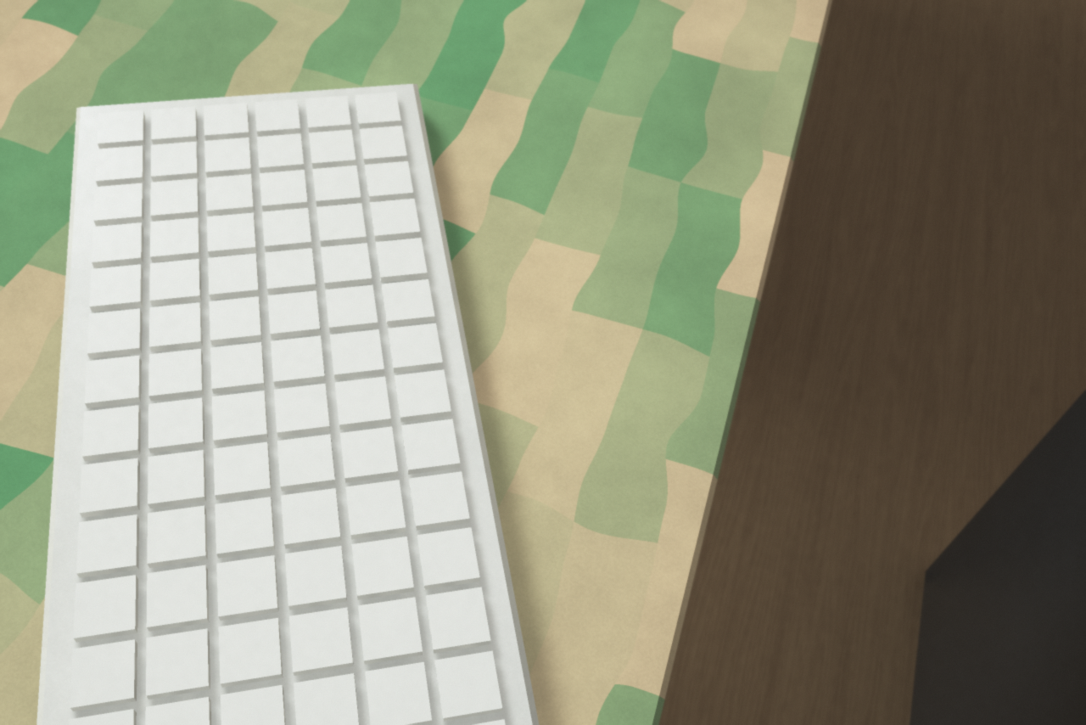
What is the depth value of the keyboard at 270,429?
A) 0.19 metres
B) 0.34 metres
B) 0.34 metres
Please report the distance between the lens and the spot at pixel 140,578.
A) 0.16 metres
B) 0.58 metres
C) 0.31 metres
C) 0.31 metres
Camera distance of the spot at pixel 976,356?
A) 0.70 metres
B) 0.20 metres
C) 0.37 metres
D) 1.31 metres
D) 1.31 metres
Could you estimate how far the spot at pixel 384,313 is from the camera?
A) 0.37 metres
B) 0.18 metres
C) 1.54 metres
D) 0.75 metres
A) 0.37 metres
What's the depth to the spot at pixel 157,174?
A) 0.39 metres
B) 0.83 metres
A) 0.39 metres
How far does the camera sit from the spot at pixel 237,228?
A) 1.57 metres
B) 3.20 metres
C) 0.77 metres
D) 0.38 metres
D) 0.38 metres
